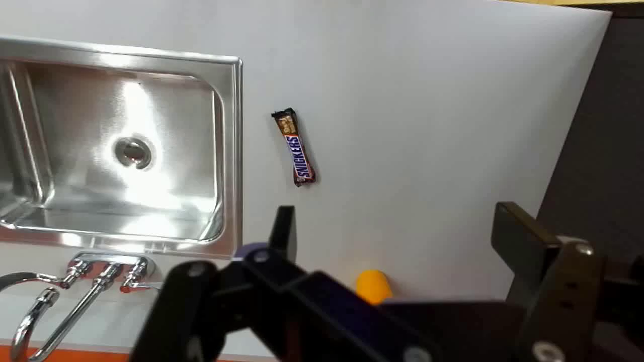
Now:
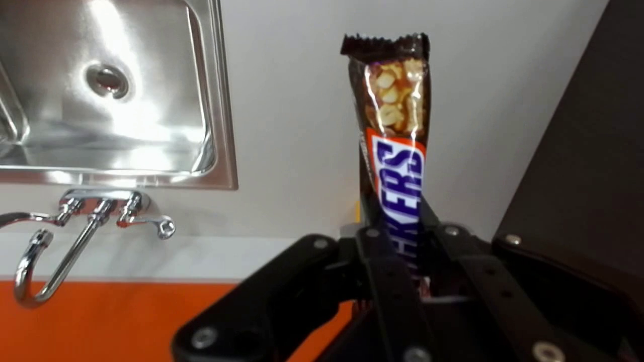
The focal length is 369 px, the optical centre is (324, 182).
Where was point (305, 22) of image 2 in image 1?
[315, 109]
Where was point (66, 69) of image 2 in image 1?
[98, 141]
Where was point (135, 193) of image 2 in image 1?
[142, 258]
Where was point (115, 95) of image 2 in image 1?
[138, 166]
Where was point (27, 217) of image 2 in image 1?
[34, 277]
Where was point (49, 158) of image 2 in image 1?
[66, 221]
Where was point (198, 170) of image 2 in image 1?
[206, 238]
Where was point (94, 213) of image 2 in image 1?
[100, 277]
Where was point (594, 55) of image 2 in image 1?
[577, 146]
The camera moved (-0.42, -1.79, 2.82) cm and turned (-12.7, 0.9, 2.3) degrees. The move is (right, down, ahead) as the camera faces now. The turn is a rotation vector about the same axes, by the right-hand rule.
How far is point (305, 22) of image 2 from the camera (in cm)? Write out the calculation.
Same point in image 1: (315, 109)
Lens distortion: small
Corrected for the turn = (315, 109) rotated by (12.7, -0.9, -2.3) degrees = (303, 19)
Parallax in y = 19 - 22 = -3 px, too small to triangulate
Depth by eye: about 50.2 cm
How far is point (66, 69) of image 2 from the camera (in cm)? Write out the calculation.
Same point in image 1: (98, 141)
Lens distortion: small
Corrected for the turn = (98, 141) rotated by (12.7, -0.9, -2.3) degrees = (75, 64)
Parallax in x = 75 - 66 = 9 px, too small to triangulate
Depth by eye: about 63.7 cm
